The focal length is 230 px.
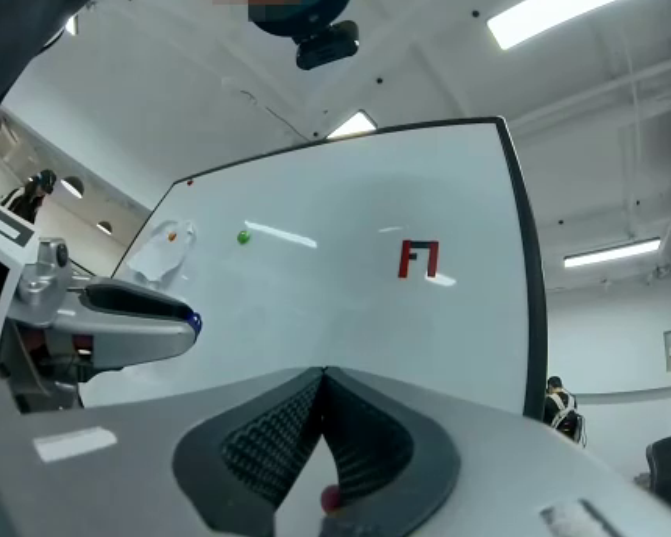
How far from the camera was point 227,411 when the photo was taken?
0.06 metres

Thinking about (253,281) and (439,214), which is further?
(253,281)

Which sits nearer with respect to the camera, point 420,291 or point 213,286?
point 420,291

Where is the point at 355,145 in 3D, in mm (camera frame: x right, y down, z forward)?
(44, -268, 475)

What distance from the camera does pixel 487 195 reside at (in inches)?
11.77

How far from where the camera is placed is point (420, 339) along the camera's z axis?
252 mm

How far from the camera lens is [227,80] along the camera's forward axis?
1.99 meters

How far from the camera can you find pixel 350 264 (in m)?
0.34

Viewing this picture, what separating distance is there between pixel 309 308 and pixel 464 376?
20.8 centimetres

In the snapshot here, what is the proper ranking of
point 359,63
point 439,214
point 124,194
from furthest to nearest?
point 124,194
point 359,63
point 439,214

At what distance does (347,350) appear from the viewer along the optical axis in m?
0.28

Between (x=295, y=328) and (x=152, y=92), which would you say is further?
(x=152, y=92)

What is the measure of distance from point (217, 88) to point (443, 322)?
3.15 m

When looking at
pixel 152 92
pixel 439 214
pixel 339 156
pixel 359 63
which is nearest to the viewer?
pixel 439 214

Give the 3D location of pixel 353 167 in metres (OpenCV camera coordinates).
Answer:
(0.037, -0.199, 0.440)

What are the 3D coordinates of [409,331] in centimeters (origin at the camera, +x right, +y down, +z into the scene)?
(8.5, 7.3, 26.1)

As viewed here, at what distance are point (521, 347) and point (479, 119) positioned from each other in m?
0.42

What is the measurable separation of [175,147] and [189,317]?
3.54 metres

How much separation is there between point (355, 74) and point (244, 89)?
4.152 ft

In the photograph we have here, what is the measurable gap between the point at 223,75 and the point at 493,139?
3102 mm

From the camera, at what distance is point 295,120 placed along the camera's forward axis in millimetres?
2561

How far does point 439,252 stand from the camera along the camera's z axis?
292 millimetres

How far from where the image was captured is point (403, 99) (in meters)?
1.98
